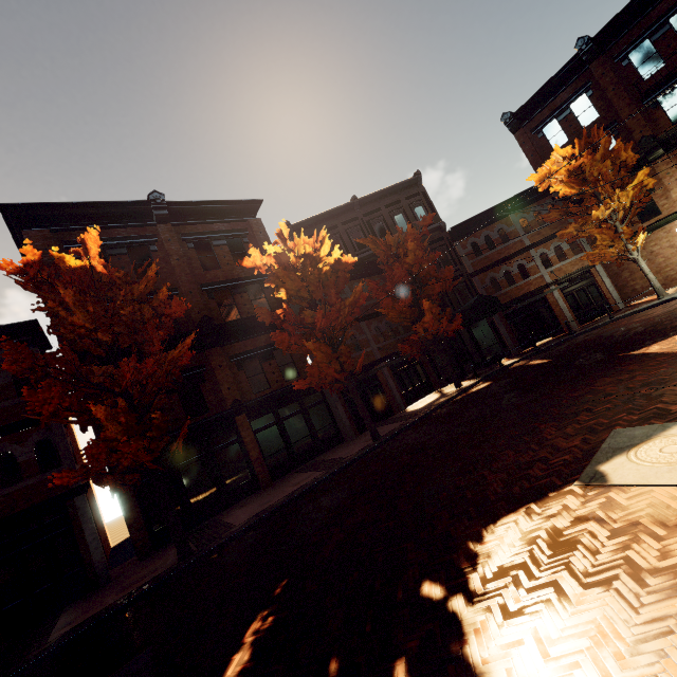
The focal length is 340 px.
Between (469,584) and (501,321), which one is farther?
(501,321)

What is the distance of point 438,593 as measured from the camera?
4.28 metres

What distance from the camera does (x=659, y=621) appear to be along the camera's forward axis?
2828 millimetres

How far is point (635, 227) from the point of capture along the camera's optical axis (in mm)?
20719

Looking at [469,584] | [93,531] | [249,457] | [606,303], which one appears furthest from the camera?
[606,303]

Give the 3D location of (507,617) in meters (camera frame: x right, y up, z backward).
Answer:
(1.75, -2.89, -3.51)

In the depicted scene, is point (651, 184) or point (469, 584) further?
point (651, 184)

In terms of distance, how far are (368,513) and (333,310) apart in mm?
8286

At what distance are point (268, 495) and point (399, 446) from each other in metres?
5.74

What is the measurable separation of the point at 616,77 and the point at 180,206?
25.7m

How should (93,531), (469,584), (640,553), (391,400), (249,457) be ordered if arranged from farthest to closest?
(391,400), (249,457), (93,531), (469,584), (640,553)

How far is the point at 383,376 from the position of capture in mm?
20438

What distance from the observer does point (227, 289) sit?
18.2m

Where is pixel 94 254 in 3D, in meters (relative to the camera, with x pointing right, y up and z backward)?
(-6.70, 2.31, -9.30)

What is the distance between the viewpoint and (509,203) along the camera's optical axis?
23375 millimetres

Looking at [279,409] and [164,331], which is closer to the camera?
[164,331]

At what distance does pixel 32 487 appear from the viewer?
11.3 metres

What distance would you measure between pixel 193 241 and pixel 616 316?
23.8 meters

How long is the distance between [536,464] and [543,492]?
3.64 feet

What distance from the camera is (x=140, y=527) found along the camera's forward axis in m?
12.6

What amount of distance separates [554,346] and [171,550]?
832 inches

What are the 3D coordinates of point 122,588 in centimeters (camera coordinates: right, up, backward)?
(-645, -745, -1009)

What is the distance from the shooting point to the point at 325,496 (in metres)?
10.6
